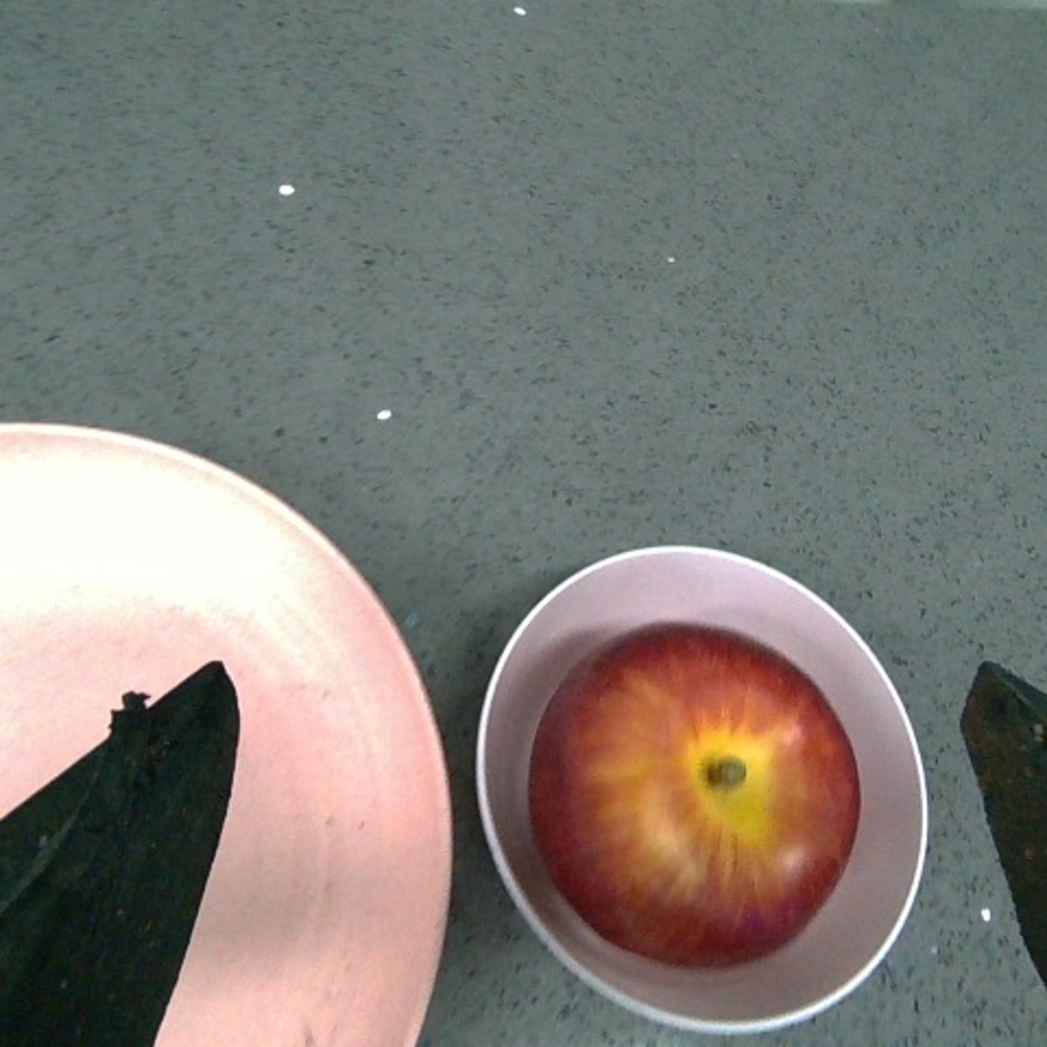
Query: Which vertical rule-of-thirds line is the apple at pixel (694, 795) nearer to: left or right?
Result: right
Query: If one arm comes in from the left edge of the photo and another from the right, which arm is nearer to the plate at pixel (16, 576), right or left?
Result: left
Query: Of the left or right border of the picture, which does the plate at pixel (16, 576) sit away from?
Result: right
